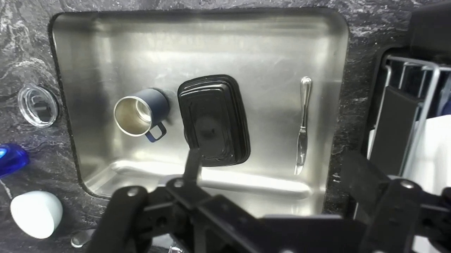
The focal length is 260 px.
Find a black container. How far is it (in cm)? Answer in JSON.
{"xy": [215, 121], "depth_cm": 57.8}
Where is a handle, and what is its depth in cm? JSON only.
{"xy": [163, 133], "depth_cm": 62.2}
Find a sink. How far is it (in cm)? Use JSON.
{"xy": [275, 42], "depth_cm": 53.5}
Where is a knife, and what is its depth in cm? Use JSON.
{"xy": [303, 127], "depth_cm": 57.6}
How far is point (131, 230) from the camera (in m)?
0.087
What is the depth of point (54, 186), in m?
0.624
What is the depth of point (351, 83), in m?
0.390
